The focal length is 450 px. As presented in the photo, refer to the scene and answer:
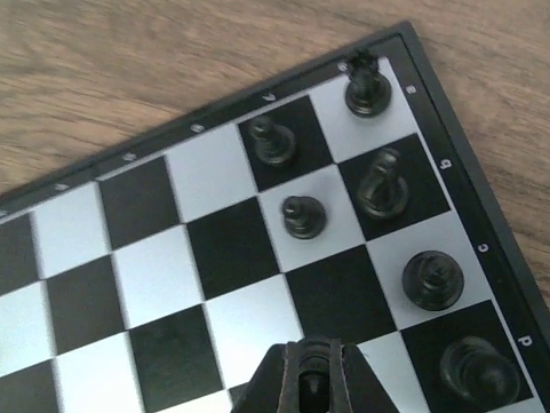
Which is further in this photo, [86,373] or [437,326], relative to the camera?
[86,373]

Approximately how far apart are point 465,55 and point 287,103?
0.076m

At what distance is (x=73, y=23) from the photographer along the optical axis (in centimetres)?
23.9

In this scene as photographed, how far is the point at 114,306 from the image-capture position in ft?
0.576

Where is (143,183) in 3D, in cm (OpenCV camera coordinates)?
(-5.3, -0.9, 18.5)

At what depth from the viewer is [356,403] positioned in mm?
66

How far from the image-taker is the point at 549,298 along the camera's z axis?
0.149 m

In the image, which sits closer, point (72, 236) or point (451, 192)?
point (451, 192)

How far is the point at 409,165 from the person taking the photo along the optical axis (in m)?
0.157

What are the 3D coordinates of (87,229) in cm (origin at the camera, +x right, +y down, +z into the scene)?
(-7.7, 0.9, 18.7)

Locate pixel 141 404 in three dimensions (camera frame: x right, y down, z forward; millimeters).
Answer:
(-48, 72, 163)

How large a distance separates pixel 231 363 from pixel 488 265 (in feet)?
0.309

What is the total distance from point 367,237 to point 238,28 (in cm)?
12.0

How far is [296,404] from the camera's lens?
0.250 ft

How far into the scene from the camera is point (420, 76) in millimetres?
164

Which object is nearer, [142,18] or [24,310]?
[24,310]

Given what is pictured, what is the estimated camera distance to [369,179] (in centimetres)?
13.6

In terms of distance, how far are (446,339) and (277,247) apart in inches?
2.58

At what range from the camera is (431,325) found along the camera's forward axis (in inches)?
5.62

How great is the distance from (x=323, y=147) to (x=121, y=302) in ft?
0.320

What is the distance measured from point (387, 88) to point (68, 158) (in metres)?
0.153

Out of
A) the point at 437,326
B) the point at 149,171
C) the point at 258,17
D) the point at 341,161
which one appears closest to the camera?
the point at 437,326

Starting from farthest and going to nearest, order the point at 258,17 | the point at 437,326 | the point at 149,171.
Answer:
the point at 258,17 > the point at 149,171 > the point at 437,326
